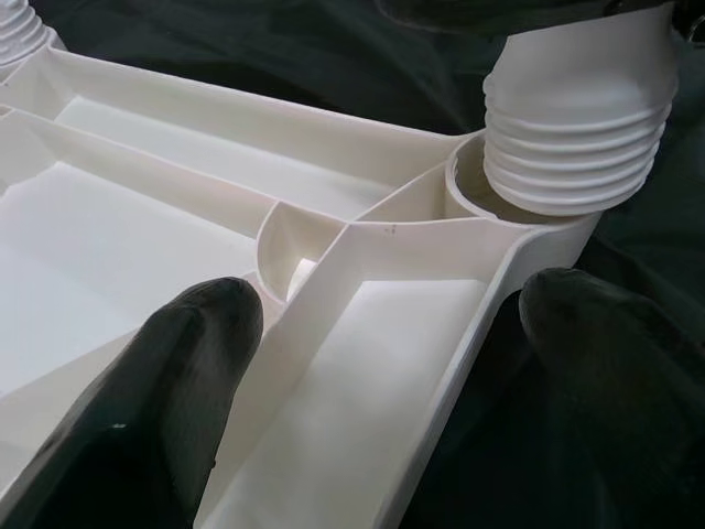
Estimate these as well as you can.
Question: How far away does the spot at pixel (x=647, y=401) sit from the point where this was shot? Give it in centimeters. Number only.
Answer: 7

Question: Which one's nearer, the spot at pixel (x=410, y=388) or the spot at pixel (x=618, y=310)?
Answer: spot at pixel (x=618, y=310)

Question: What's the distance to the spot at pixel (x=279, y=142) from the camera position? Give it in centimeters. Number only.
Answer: 23

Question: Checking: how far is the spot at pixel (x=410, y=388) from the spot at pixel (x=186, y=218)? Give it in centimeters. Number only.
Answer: 14

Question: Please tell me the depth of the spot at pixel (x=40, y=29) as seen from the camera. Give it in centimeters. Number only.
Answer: 26

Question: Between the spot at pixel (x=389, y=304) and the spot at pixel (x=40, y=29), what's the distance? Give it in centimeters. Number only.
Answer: 27

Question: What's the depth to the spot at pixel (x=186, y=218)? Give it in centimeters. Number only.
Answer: 22

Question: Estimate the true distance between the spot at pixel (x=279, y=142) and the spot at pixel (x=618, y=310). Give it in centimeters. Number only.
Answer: 19

